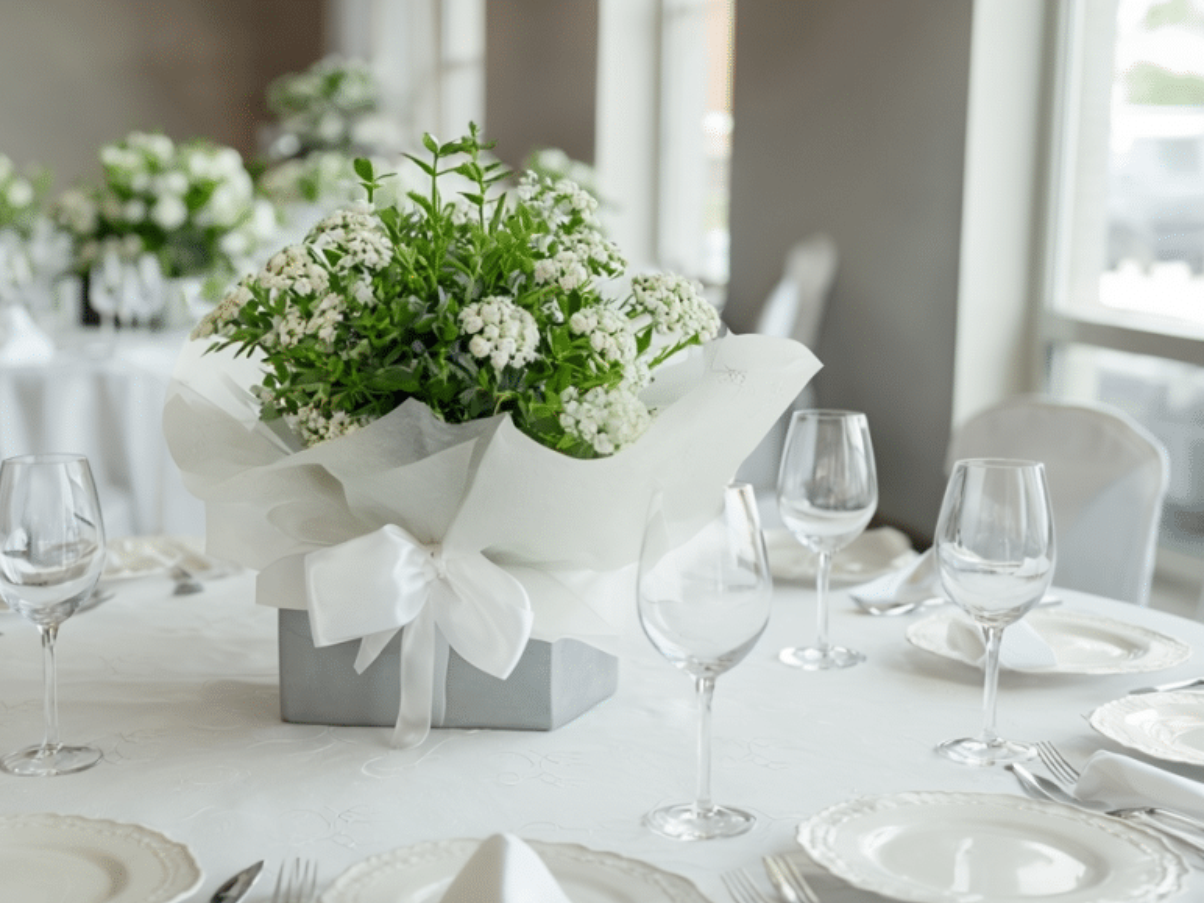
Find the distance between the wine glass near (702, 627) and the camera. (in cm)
152.4 centimeters
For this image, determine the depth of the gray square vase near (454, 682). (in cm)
179.0 centimeters
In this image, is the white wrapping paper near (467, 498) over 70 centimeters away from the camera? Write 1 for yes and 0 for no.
1
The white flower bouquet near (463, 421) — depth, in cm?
172.1 centimeters
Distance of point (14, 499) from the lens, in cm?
169.1 centimeters
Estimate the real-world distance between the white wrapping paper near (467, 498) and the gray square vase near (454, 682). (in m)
0.165 meters
